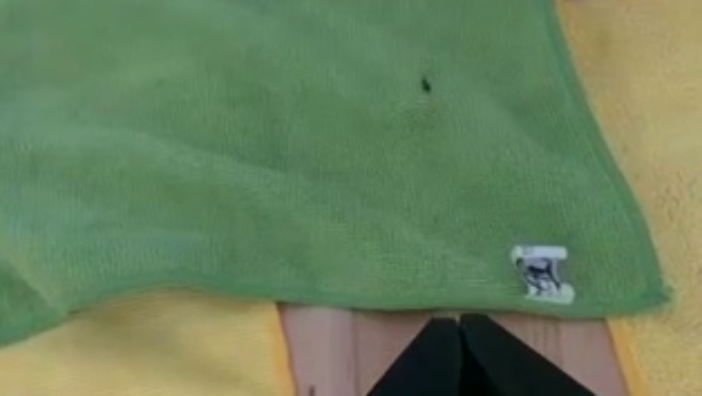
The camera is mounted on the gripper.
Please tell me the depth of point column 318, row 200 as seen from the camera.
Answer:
282 mm.
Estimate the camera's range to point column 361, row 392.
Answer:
263 mm.
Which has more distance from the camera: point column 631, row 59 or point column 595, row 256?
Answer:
Point column 631, row 59.
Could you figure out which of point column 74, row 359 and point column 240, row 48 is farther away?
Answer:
Point column 240, row 48.
